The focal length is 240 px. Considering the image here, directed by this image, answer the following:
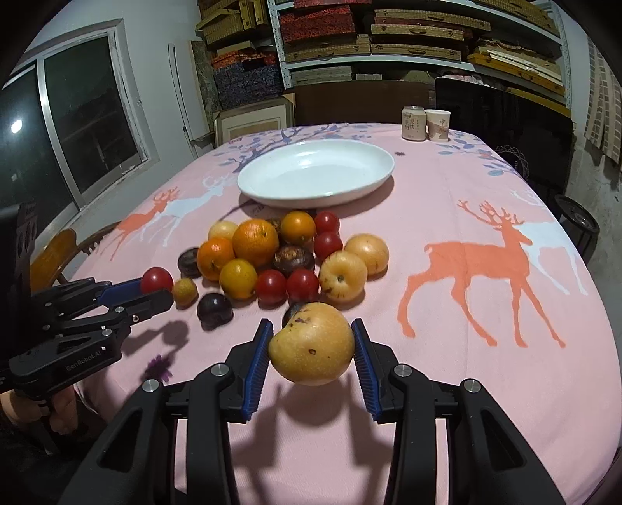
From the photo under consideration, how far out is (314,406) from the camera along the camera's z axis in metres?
0.14

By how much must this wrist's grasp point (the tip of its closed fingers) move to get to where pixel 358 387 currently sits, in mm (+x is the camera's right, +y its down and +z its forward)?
(30, 47, 17)

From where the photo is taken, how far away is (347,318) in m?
0.19

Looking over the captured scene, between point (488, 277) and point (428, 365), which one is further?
point (488, 277)

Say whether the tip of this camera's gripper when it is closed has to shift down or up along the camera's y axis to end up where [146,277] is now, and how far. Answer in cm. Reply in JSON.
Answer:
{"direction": "up", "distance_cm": 2.7}

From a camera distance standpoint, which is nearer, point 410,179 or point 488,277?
point 488,277

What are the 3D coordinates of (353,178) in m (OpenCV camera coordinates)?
(0.066, -0.140, 0.364)

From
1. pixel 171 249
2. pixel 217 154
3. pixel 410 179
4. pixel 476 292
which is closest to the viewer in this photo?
pixel 476 292

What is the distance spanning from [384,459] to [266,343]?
0.10 meters

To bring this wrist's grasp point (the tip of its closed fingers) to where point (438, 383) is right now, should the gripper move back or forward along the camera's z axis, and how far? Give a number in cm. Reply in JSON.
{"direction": "back", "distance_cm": 5.9}

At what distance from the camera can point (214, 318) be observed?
194 mm

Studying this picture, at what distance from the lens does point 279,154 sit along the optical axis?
44.1cm

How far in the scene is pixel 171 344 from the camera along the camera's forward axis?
188 millimetres

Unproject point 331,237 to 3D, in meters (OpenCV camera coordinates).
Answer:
(0.018, -0.027, 0.233)

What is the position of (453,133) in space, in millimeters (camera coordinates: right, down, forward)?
(426, -398, 550)

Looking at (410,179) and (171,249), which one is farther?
(410,179)

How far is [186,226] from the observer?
0.35m

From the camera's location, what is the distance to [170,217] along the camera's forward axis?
1.245 ft

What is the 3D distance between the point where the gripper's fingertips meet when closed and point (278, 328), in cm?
7.3

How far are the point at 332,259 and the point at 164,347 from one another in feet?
0.58

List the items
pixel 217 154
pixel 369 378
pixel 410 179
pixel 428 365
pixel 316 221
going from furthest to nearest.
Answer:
pixel 217 154, pixel 410 179, pixel 316 221, pixel 428 365, pixel 369 378

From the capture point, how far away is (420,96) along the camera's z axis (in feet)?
3.31

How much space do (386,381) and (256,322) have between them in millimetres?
150

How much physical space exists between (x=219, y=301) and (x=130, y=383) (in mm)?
126

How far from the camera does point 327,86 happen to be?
3.791 feet

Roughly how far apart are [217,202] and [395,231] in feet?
0.99

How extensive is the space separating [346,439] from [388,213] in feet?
0.84
